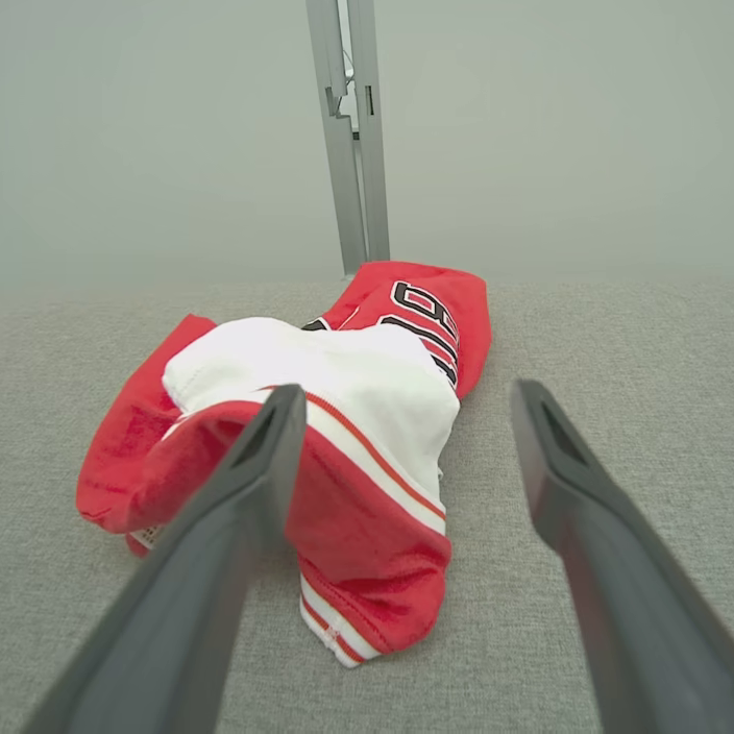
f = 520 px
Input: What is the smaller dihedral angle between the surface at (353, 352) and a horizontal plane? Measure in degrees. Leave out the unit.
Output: 18
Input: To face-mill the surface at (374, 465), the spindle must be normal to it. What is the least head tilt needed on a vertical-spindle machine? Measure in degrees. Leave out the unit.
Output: 58
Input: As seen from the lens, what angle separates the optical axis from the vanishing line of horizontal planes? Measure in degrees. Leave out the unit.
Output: 36
